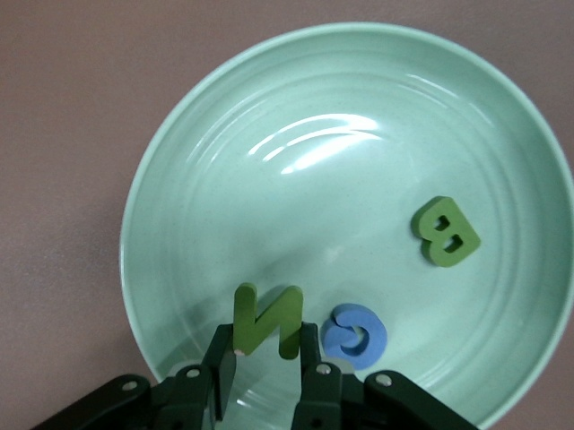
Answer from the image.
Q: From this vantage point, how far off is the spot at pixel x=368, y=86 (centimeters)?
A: About 15 cm from the camera.
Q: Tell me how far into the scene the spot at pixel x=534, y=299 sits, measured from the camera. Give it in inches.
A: Estimated at 6 in.
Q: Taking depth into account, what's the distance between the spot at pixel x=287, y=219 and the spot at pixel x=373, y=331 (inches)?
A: ~3 in
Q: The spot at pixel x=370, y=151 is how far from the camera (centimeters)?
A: Depth: 16 cm.
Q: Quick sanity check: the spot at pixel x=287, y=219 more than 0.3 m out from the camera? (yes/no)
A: No
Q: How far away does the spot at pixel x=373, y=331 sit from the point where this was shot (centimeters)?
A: 16 cm or so.
